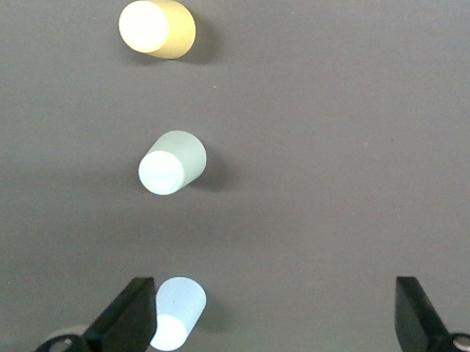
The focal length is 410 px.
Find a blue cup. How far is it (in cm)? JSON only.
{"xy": [177, 312], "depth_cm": 55.6}
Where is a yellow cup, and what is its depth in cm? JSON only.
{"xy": [157, 28], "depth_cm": 45.5}
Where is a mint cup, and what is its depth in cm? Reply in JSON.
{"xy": [171, 163], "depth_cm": 49.3}
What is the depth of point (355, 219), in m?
0.602
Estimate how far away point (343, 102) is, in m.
0.560
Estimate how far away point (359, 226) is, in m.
0.605
